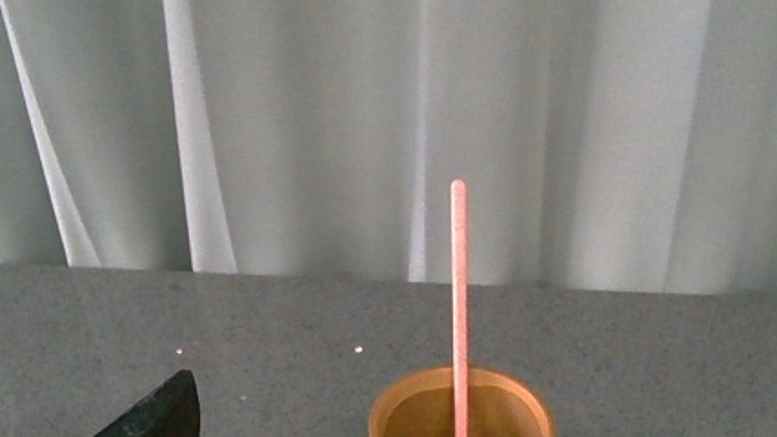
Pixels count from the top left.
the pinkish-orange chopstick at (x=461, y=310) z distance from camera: 34.4 cm
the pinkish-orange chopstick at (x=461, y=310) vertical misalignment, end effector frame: down by 13.6 cm
